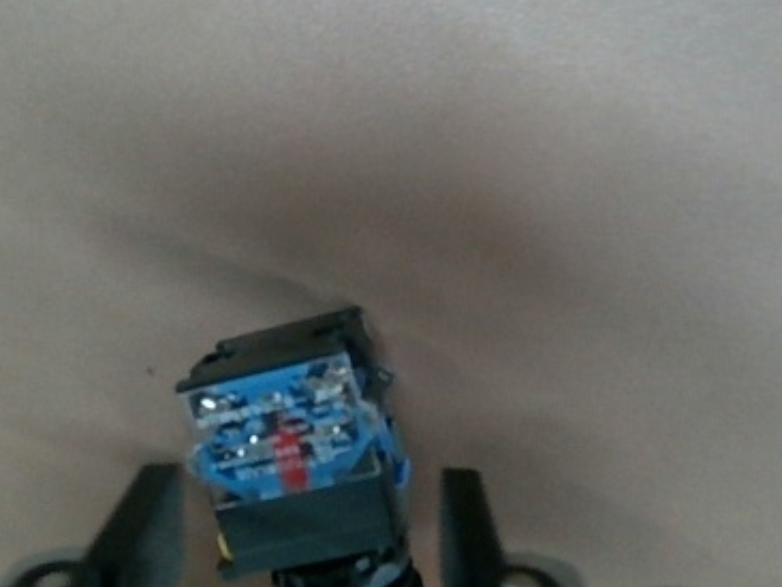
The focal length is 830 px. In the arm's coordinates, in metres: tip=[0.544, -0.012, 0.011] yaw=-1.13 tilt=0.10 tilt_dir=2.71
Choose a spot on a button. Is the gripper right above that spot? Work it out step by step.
Button: pixel (302, 455)
Going straight down, the gripper lands at: (314, 515)
Offset right in the image ≈ 0.001 m
Offset up in the image ≈ 0.022 m
Image right, in the arm's axes = (cos(yaw), sin(yaw)) = (cos(-1.13), sin(-1.13)) = (0.427, -0.904)
Image up, in the arm's axes = (-sin(yaw), cos(yaw)) = (0.904, 0.427)
Move = offset right × image right + offset up × image up = 0.001 × (0.427, -0.904) + 0.022 × (0.904, 0.427) = (0.020, 0.008) m
New position = tip + move = (0.544, -0.012) + (0.020, 0.008) = (0.564, -0.004) m
Distance to move = √(0.020² + 0.008²) = 0.022 m
Lined up (within 0.02 m)? 0.022 ≥ 0.02, so no
